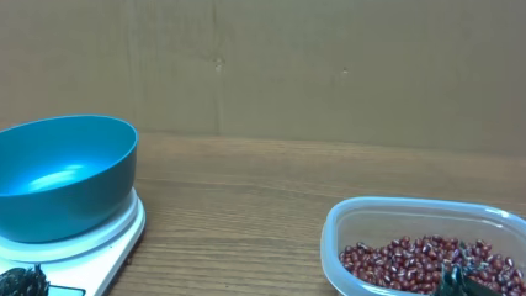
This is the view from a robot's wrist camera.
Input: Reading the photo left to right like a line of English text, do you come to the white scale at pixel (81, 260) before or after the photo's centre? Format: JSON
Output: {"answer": "before"}
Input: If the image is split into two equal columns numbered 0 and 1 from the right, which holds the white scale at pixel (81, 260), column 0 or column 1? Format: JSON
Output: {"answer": "column 1"}
